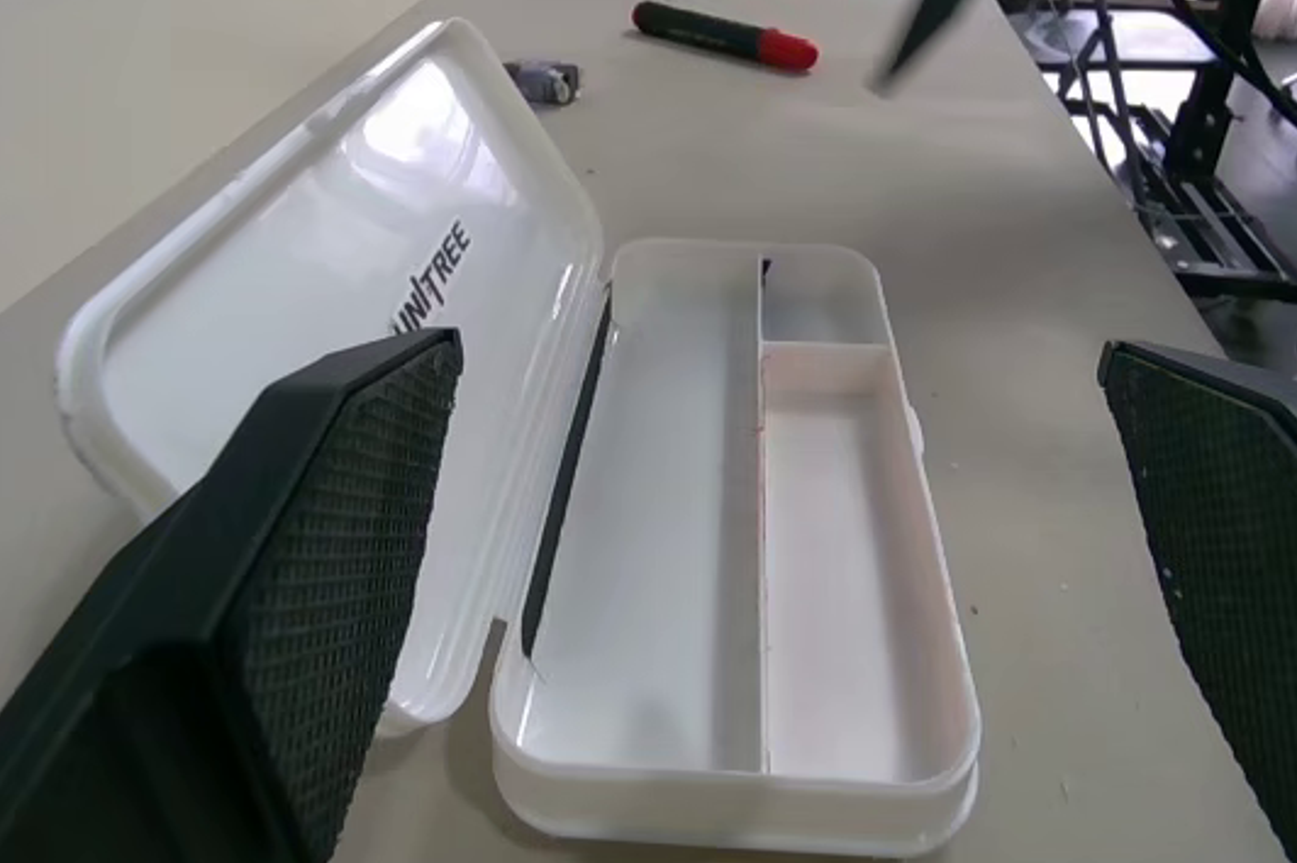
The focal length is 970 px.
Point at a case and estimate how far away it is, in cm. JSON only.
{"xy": [681, 498], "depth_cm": 24.3}
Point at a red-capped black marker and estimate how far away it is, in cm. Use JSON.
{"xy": [742, 40], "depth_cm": 56.0}
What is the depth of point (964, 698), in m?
0.18
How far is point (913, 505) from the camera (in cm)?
23.5
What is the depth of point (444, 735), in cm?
18.8
